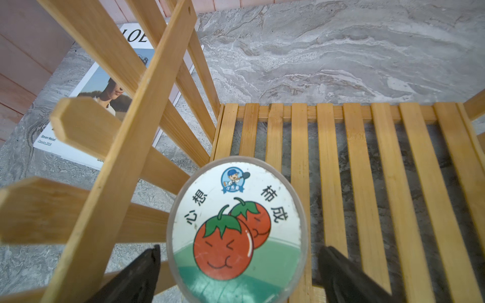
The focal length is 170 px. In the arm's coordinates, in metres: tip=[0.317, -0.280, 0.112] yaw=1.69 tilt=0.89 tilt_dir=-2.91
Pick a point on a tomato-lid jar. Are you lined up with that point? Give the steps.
Tomato-lid jar: at (236, 222)
Going straight down, the gripper lands at: (238, 250)
Error right in the picture ≈ 0.000 m
Error up in the picture ≈ 0.013 m
Picture right, in the arm's axes = (cos(yaw), sin(yaw)) = (cos(1.69), sin(1.69)) = (-0.119, 0.993)
Picture up, in the arm's axes = (-sin(yaw), cos(yaw)) = (-0.993, -0.119)
Move = error right × picture right + error up × picture up = 0.000 × (-0.119, 0.993) + 0.013 × (-0.993, -0.119) = (-0.013, -0.002) m
Goal = tip + move = (0.317, -0.280) + (-0.013, -0.002) = (0.304, -0.282) m
Length of the move = √((-0.013)² + (-0.002)²) = 0.013 m
Lined up (within 0.02 m)? 0.013 < 0.02, so yes
